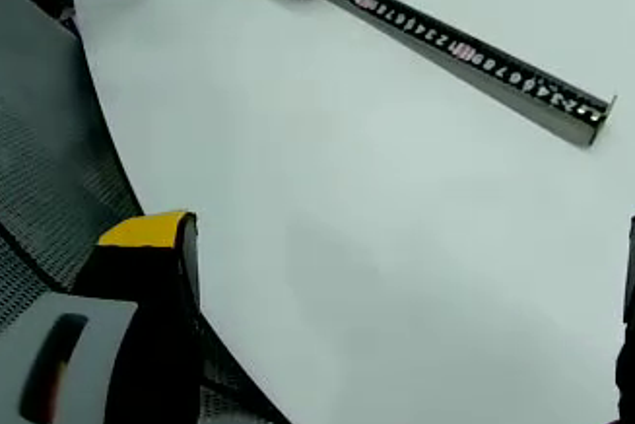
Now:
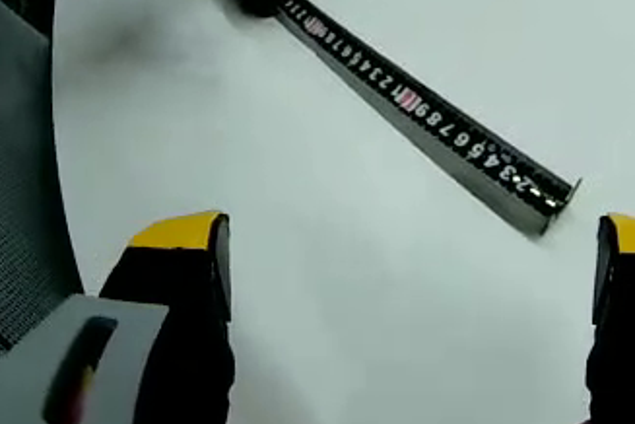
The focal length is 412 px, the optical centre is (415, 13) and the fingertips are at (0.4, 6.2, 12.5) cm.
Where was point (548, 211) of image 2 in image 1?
[594, 123]
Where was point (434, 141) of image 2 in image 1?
[494, 82]
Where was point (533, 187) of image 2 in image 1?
[579, 107]
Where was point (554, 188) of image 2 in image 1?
[595, 106]
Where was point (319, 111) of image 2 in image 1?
[385, 69]
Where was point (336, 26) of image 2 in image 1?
out of view
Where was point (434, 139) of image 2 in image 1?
[494, 80]
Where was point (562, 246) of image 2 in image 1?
[606, 152]
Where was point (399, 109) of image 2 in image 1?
[458, 60]
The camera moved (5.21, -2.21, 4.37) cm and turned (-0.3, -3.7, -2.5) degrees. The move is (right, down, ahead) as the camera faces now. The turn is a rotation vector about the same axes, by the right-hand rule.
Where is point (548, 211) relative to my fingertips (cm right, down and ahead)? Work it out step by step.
In image 1: (594, 123)
Lens distortion: too large to triangulate
Depth ≈ 16.3 cm
Right of the camera ≈ 6.0 cm
Down from the camera ≈ 8.9 cm
From the fingertips = (right, down, depth) − fingertips = (6.0, 8.9, 16.3) − (0.4, 6.2, 12.5) = (5.6, 2.7, 3.8) cm
Would closing now pinch that exact spot? no
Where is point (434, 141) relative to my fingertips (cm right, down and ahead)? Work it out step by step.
In image 1: (494, 82)
Lens distortion: small
Corrected for the turn = (494, 82) rotated by (0.3, 3.7, 2.5) degrees = (519, 85)
Shift in x = 519 − 434 = 85 px
Pixels from centre = 519 − 415 = 104 px
Depth = (focal length × move right − pixels from centre × move ahead) ÷ shift = (412 × 5.21 − 104 × 4.37) ÷ 85 = (2146.52 − 454.48) ÷ 85 = 1692.04 ÷ 85 = 19.9 cm
Right of the camera ≈ 0.9 cm
Down from the camera ≈ 6.4 cm
From the fingertips = (right, down, depth) − fingertips = (0.9, 6.4, 19.9) − (0.4, 6.2, 12.5) = (0.5, 0.2, 7.4) cm
Would closing now pinch that exact spot? no
